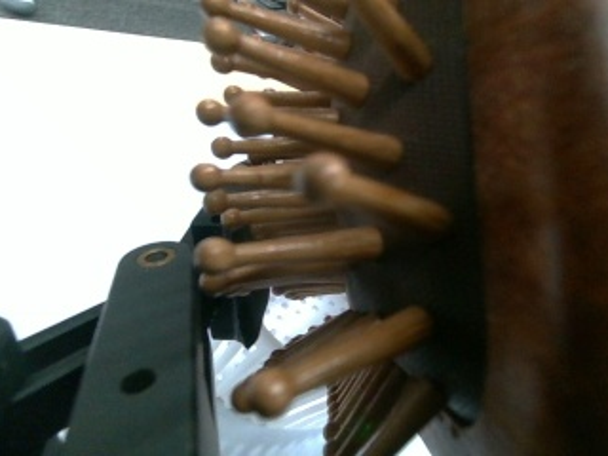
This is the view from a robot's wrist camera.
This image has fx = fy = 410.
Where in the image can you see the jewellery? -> The camera can't see the jewellery from here.
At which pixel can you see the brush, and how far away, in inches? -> column 546, row 228, 1.7 inches
